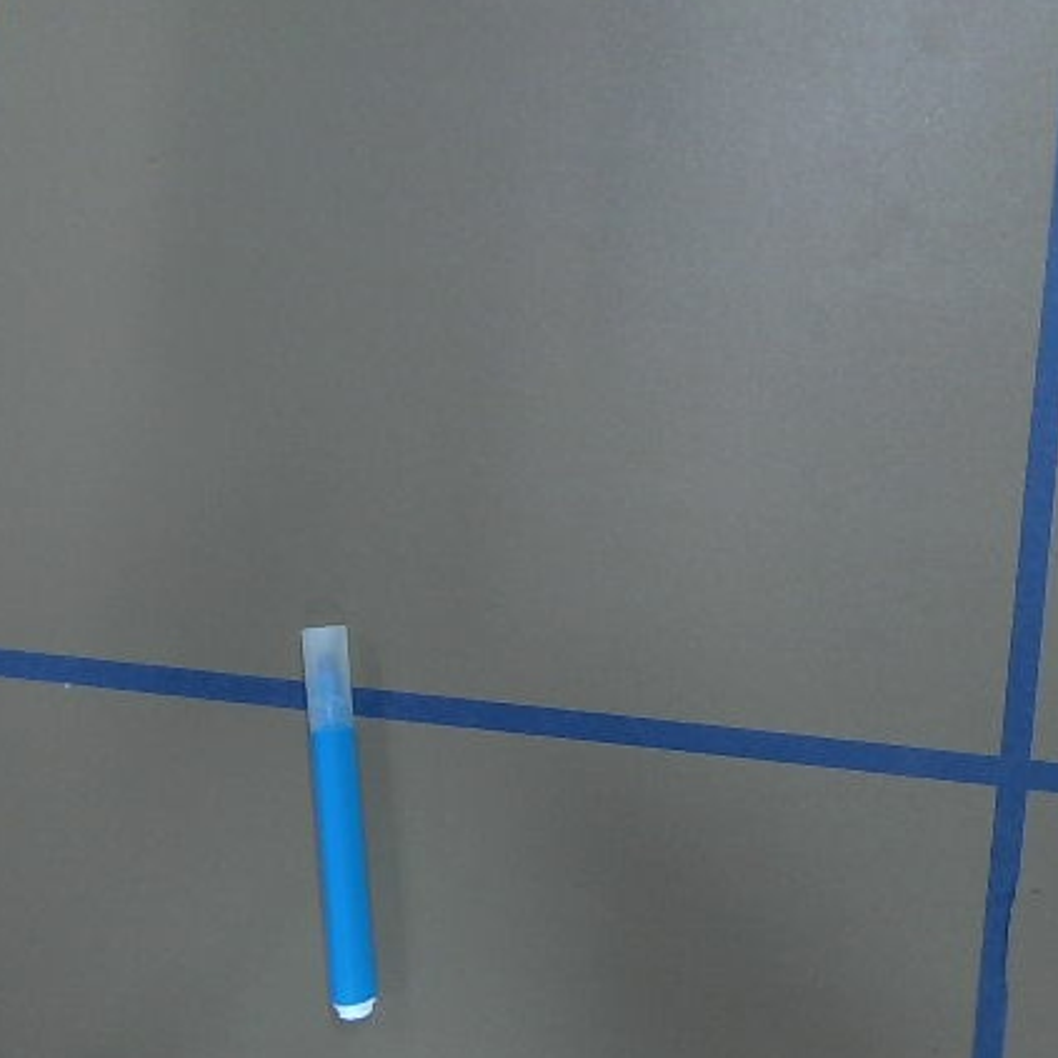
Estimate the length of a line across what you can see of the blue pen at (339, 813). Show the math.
Real size ≈ 13.1 cm
Edges: (324, 629), (356, 1018)
Apparent size = √((356 - 324)² + (1018 - 629)²) = 390 px
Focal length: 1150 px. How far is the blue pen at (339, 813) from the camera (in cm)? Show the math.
Depth = focal length × real size / apparent size = 1150 × 13.1 / 390 = 38.6 cm
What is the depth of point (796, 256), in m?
0.403
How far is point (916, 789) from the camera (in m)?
0.392
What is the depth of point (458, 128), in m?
0.413
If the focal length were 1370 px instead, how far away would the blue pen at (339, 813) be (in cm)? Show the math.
Depth = focal length × real size / apparent size = 1370 × 13.1 / 390 = 46.0 cm
